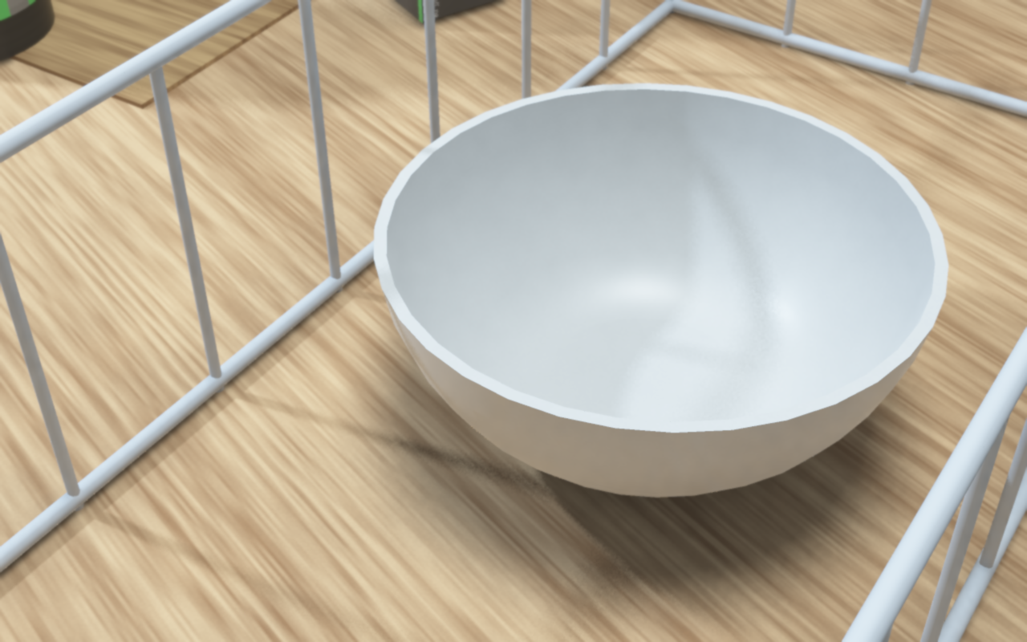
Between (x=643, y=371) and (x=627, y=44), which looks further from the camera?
(x=627, y=44)

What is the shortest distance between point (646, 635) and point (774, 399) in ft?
0.261

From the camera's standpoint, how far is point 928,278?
323 millimetres

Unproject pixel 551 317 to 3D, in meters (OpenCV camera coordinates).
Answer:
(0.011, -0.001, 0.383)

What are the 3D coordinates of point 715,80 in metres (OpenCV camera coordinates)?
(0.071, -0.085, 0.488)

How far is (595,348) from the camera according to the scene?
375mm

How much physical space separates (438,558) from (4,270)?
11.7 cm

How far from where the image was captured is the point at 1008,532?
0.324 meters

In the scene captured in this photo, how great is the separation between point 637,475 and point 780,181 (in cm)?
11.8

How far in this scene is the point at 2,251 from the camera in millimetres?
286

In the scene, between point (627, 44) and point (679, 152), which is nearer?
point (679, 152)

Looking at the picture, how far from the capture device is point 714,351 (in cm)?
37.4

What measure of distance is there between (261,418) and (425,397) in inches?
1.70

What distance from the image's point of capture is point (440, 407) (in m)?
0.364

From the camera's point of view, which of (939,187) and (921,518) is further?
(939,187)

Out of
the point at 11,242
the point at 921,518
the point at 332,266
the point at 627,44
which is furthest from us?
the point at 627,44

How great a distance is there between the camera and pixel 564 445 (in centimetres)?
29.2

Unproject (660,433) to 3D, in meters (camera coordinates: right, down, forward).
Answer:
(0.030, 0.023, 0.281)

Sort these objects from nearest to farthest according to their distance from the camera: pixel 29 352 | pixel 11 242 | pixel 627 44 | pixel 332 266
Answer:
pixel 29 352 < pixel 332 266 < pixel 11 242 < pixel 627 44

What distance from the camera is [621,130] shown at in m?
0.387

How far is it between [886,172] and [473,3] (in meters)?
0.221

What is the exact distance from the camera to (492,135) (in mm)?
373

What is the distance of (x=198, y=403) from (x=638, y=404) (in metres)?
0.114
